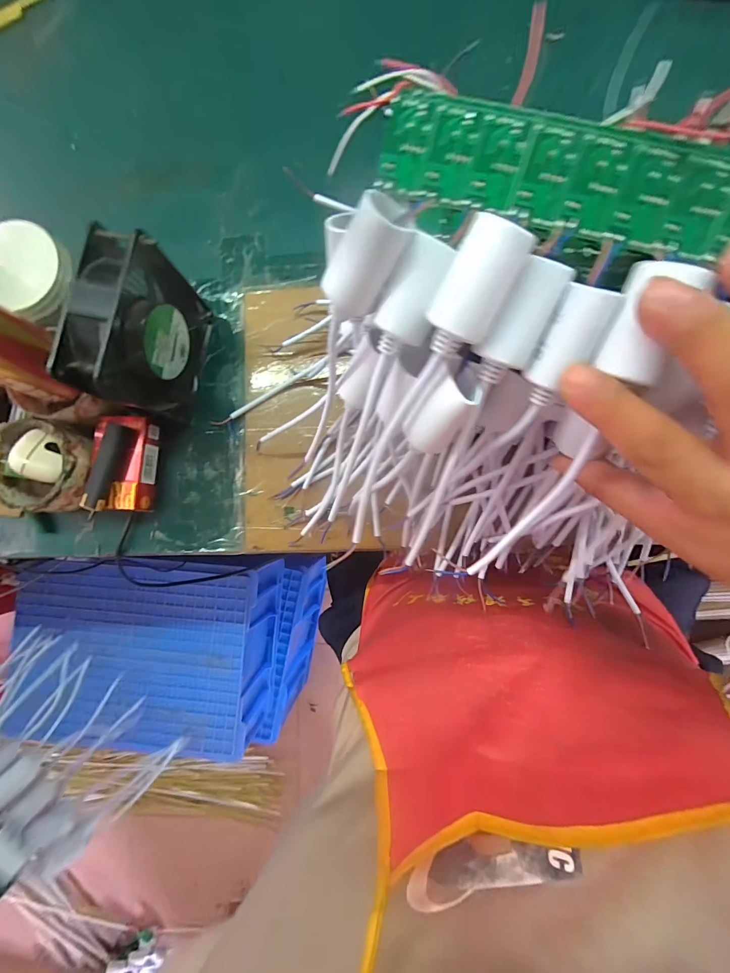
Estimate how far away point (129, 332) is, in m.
0.30
